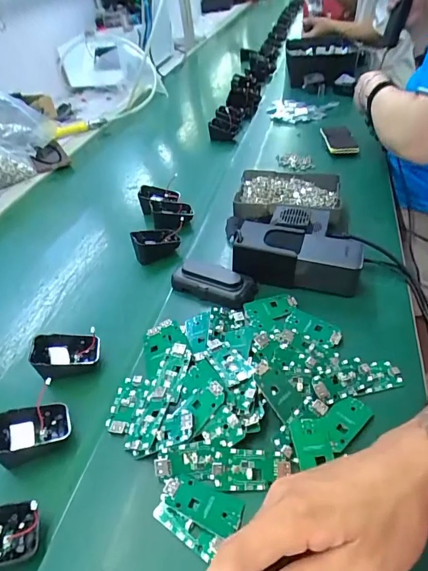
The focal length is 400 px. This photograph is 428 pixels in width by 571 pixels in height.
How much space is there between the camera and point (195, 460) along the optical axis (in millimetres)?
341

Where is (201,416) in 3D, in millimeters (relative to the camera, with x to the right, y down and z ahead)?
(-11, 116, 354)

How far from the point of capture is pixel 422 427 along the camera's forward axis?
0.260 metres

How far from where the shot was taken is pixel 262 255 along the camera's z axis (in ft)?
1.631

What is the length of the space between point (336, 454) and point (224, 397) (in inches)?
4.21

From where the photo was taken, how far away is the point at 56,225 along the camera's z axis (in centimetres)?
97.0

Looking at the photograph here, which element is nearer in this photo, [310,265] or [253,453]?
[253,453]

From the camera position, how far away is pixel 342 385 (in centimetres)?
39.1

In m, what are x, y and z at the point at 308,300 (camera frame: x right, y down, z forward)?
(0.117, 0.019, 0.495)

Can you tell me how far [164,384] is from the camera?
407 millimetres

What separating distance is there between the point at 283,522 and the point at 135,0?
169.5cm

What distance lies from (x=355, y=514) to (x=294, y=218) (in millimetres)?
391

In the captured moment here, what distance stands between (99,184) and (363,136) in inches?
26.66

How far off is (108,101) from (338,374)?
126.9 cm

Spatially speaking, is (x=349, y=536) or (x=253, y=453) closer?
(x=349, y=536)

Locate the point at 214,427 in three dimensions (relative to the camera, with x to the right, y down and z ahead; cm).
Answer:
(0.0, 12.5, 35.2)

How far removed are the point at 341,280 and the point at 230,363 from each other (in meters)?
0.186

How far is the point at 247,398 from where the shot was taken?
1.192 ft

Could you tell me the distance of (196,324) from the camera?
1.518 ft

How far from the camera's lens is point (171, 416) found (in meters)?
0.368

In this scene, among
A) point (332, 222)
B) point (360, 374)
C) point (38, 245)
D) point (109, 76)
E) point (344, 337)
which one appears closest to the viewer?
point (360, 374)

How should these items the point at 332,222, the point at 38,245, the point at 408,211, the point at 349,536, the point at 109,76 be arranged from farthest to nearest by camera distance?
the point at 109,76
the point at 38,245
the point at 408,211
the point at 332,222
the point at 349,536

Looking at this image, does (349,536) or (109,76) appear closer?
(349,536)
